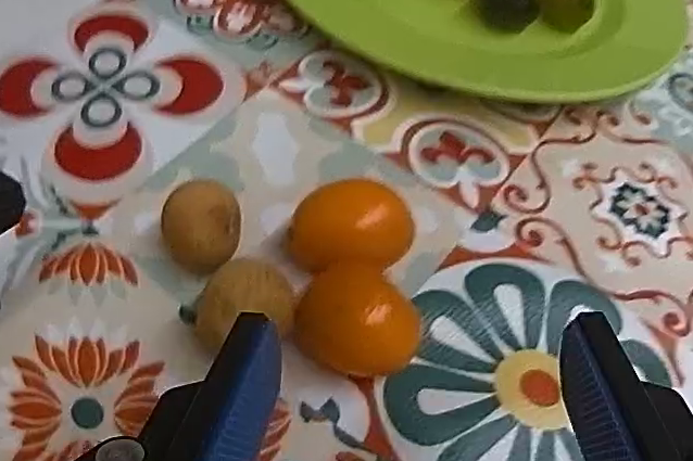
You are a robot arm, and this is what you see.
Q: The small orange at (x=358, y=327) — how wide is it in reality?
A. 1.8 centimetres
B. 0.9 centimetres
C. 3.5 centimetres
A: C
